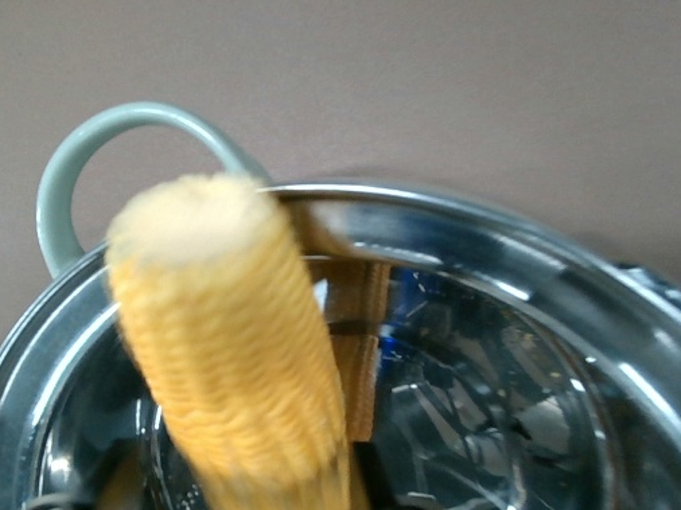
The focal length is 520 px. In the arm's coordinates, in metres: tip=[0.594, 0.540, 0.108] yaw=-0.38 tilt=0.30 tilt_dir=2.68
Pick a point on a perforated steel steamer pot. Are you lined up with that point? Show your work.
Perforated steel steamer pot: pixel (540, 369)
Where the gripper would land: (247, 466)
Error right in the image ≈ 0.092 m
Error up in the image ≈ 0.024 m
Image right, in the arm's axes = (cos(yaw), sin(yaw)) = (cos(-0.38), sin(-0.38)) = (0.929, -0.371)
Image up, in the arm's axes = (-sin(yaw), cos(yaw)) = (0.371, 0.929)
Move = error right × image right + error up × image up = 0.092 × (0.929, -0.371) + 0.024 × (0.371, 0.929) = (0.094, -0.012) m
Goal = tip + move = (0.594, 0.540) + (0.094, -0.012) = (0.688, 0.528) m
Length of the move = √(0.094² + (-0.012)²) = 0.095 m
Lined up (within 0.02 m)? 0.095 ≥ 0.02, so no
